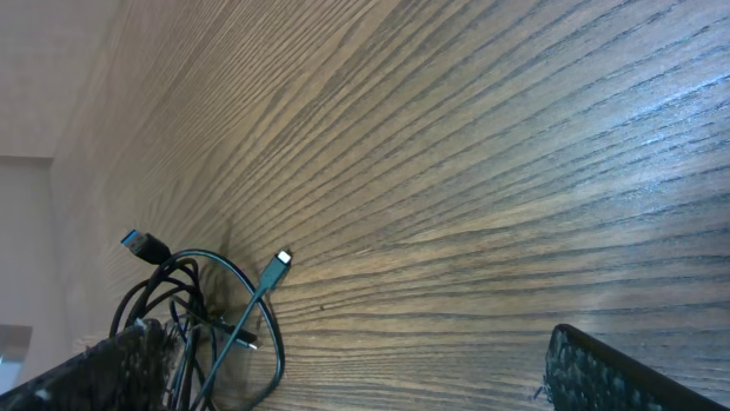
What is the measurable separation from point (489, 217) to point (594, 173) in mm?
43

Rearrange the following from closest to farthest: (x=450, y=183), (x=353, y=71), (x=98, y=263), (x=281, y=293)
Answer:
(x=450, y=183), (x=353, y=71), (x=281, y=293), (x=98, y=263)

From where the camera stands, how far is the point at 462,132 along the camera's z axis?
0.167 m

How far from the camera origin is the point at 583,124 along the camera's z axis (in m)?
0.135

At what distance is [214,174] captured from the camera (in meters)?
0.320

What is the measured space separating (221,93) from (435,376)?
257mm

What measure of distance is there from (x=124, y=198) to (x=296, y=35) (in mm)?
380

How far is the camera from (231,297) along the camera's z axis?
31.4 cm

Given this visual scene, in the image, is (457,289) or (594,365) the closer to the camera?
(594,365)

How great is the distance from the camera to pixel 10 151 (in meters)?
0.736

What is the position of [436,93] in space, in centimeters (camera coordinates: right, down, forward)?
(3.3, -5.1, 17.4)

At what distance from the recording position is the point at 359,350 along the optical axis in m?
0.218

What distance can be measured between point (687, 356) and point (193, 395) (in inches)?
14.56

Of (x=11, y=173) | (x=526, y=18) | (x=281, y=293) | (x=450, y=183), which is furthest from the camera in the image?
(x=11, y=173)

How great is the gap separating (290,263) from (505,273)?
14.7 cm

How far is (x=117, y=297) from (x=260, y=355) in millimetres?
373

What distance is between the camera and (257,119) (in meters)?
0.273

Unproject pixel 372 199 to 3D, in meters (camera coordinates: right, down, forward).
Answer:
(0.004, -0.003, 0.204)

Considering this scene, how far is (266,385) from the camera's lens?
0.287 m

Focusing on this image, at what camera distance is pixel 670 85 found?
11.8cm

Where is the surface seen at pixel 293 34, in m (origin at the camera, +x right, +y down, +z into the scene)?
(-0.045, -0.108, 0.239)

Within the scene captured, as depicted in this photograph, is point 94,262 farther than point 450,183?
Yes
